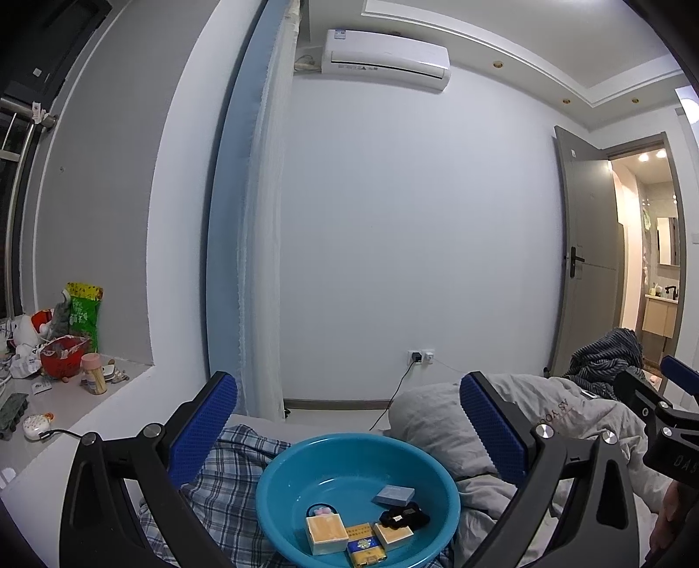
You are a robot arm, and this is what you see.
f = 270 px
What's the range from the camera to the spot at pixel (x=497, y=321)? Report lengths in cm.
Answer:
The depth is 158.4 cm.
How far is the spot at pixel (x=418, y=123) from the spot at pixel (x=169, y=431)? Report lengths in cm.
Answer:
Straight line: 179.6 cm.
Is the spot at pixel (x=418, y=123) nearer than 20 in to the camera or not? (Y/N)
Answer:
N
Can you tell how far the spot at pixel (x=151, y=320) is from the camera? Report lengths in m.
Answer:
Its depth is about 0.547 m.
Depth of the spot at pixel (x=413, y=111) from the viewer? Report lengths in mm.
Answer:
Roughly 1376 mm from the viewpoint.
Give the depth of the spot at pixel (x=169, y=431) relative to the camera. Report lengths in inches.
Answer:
2.8 in from the camera.
